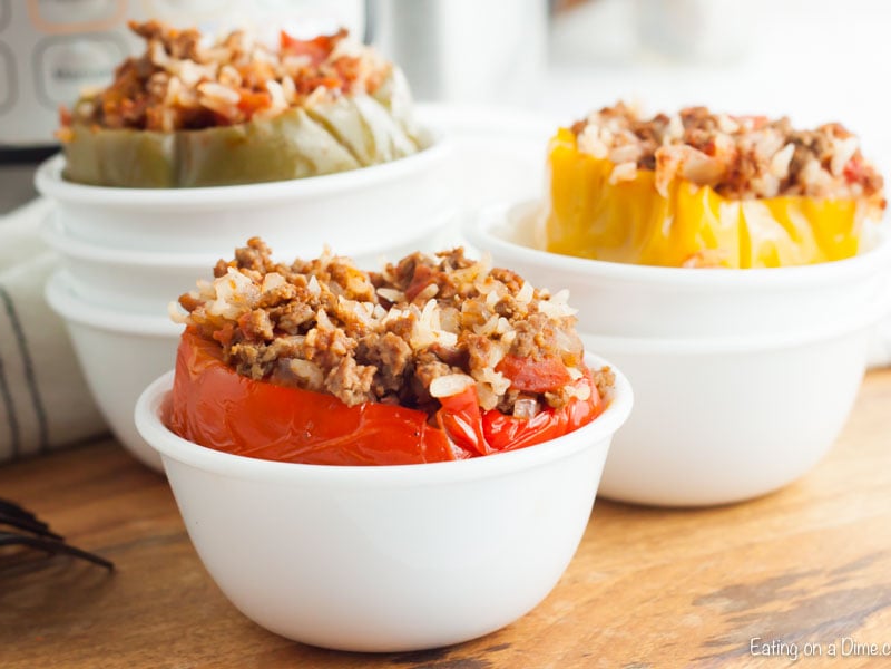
Of the diced tomato piece at pixel (x=534, y=374) and the stuffed red bell pepper at pixel (x=375, y=362), the one you would call bigger is the stuffed red bell pepper.
The diced tomato piece at pixel (x=534, y=374) lies at a distance from the stuffed red bell pepper at pixel (x=375, y=362) of about thirty-seven millimetres.
